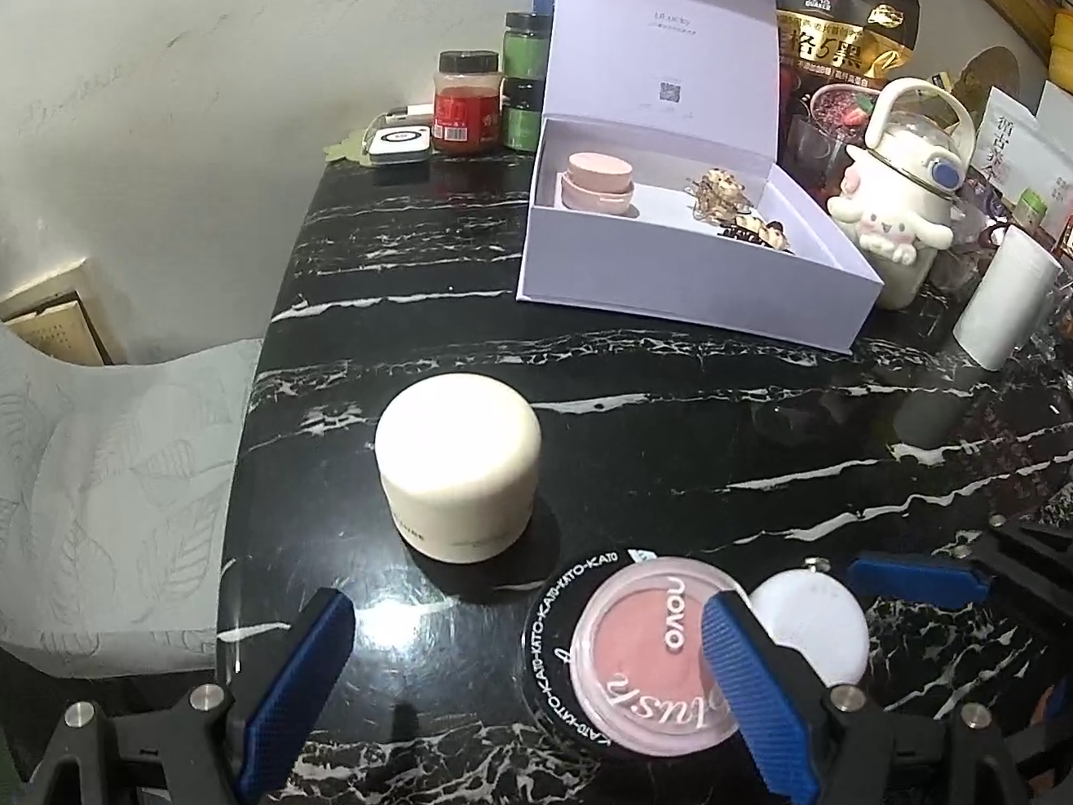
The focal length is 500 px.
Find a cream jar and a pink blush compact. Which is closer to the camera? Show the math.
Cream jar: at (458, 469), depth ≈ 14.4 cm
Pink blush compact: at (644, 665), depth ≈ 11.8 cm
Compare the depths: 11.8 < 14.4
Answer: pink blush compact
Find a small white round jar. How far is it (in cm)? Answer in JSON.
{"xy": [815, 632], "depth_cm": 13.0}
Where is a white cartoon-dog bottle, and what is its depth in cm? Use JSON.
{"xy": [897, 216], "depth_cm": 25.6}
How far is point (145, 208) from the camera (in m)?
0.480
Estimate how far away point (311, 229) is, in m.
0.333
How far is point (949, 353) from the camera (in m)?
0.313
